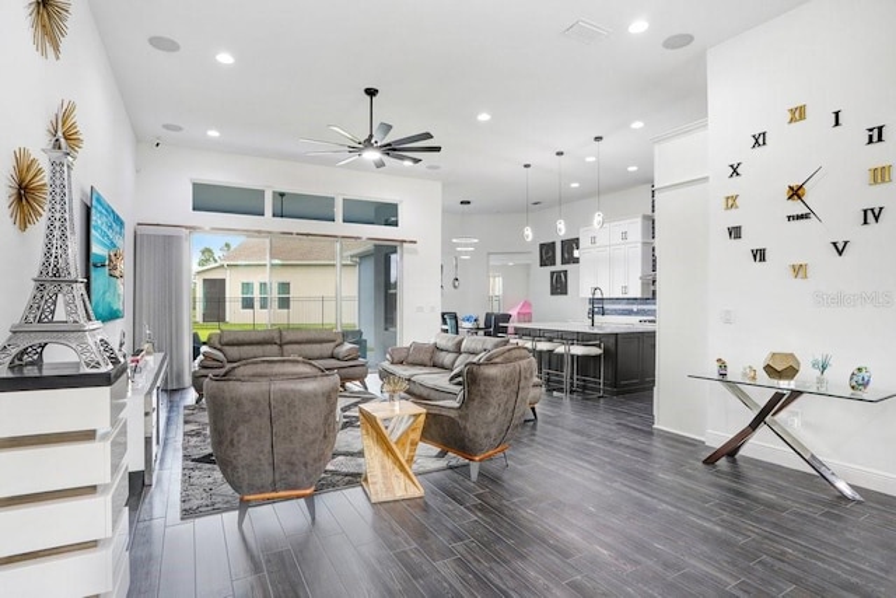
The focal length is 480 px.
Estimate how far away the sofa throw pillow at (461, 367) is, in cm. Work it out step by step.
Edge pixels: (484, 350), (455, 383)
True size ~ 39.6 cm
Size in the image = sqrt((484 - 455)**2 + (383 - 350)**2) = 44 px
Depth = focal length * true size / size in the image = 480 * 39.6 / 44 = 432.0 cm
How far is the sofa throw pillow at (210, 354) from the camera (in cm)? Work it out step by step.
Edge pixels: (197, 358), (226, 358)
True size ~ 37.2 cm
Size in the image = 226 - 197 = 29 px
Depth = focal length * true size / size in the image = 480 * 37.2 / 29 = 615.7 cm
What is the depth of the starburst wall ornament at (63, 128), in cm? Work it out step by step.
Edge pixels: (62, 100), (75, 158)
True size ~ 38.4 cm
Size in the image = sqrt((75 - 62)**2 + (158 - 100)**2) = 59 px
Depth = focal length * true size / size in the image = 480 * 38.4 / 59 = 312.4 cm
